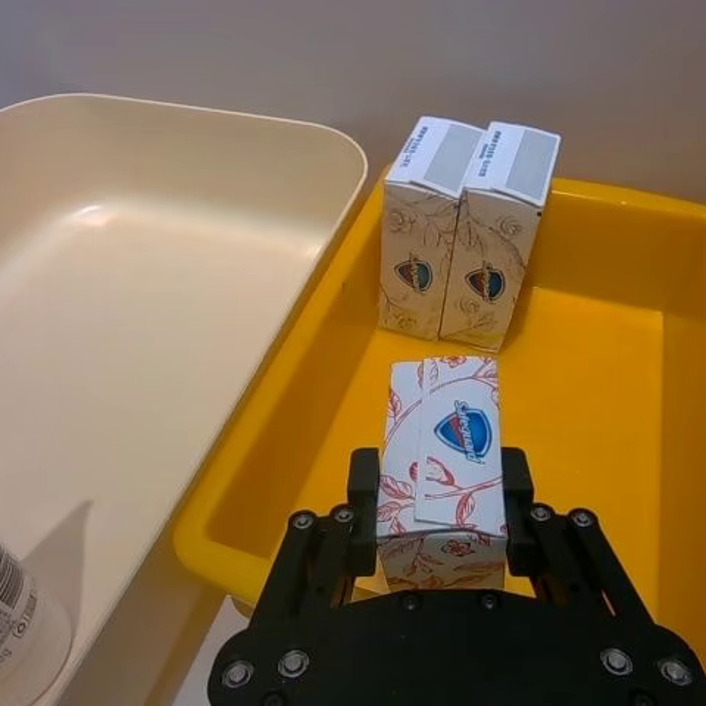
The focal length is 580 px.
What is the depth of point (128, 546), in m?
0.25
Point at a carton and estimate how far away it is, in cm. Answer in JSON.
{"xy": [515, 158], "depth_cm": 25.9}
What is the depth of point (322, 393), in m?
0.26
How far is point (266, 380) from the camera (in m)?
0.22
